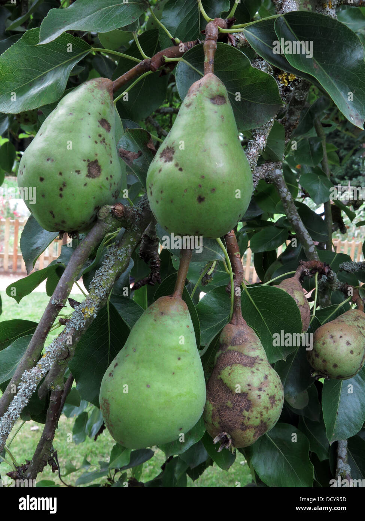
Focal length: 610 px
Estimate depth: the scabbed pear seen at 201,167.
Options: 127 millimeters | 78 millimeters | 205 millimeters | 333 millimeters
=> 333 millimeters
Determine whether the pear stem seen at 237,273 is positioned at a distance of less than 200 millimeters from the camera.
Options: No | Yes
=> No
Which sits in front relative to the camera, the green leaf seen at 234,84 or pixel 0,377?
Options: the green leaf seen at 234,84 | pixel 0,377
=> the green leaf seen at 234,84
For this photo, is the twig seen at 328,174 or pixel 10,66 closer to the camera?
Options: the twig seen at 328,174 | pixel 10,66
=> pixel 10,66
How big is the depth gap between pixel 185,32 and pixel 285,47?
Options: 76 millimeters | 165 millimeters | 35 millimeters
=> 76 millimeters
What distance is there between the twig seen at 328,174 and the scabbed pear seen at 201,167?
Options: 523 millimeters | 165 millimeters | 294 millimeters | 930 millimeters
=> 523 millimeters
